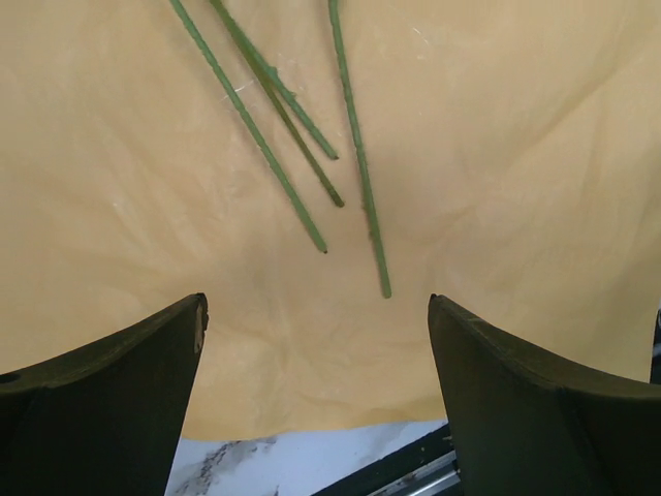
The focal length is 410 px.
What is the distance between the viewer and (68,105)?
24.6 centimetres

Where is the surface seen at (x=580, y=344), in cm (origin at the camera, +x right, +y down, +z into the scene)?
(17.1, 6.3, 27.7)

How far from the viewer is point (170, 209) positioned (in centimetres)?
25.9

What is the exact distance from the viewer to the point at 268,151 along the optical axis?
0.25 m

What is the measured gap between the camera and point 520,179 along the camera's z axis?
25.3 cm

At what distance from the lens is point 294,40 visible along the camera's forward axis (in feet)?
0.78

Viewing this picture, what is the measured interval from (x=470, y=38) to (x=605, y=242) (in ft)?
0.51

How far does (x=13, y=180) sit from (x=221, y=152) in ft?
0.45

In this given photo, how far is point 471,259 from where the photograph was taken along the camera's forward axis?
0.27 meters

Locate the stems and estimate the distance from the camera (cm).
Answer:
[356,134], 24.7 cm

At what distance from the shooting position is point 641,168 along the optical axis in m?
0.25

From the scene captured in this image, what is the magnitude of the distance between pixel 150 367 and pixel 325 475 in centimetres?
24.8

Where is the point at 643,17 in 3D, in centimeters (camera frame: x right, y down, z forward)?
(17.9, -13.6, 23.2)

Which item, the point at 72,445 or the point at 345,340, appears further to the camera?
the point at 345,340

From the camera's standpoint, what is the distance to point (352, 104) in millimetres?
243

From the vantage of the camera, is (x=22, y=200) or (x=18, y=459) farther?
(x=22, y=200)

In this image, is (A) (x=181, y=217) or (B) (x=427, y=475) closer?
(A) (x=181, y=217)

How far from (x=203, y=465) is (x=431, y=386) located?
18.0 centimetres
